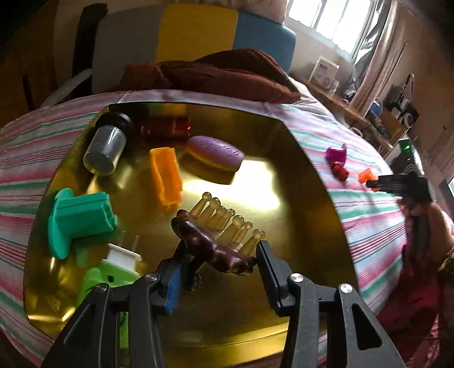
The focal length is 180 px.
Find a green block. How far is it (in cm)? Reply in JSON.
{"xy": [79, 224], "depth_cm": 10.6}
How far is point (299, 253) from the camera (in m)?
0.173
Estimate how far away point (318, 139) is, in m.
0.370
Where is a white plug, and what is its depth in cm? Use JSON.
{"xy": [122, 258], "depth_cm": 10.3}
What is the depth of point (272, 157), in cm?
25.9
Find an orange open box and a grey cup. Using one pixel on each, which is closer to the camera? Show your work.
Orange open box: pixel (166, 177), depth ≈ 16.4 cm
Grey cup: pixel (105, 150), depth ≈ 14.4 cm
Comparison: 14.4 < 16.4
Closer: grey cup
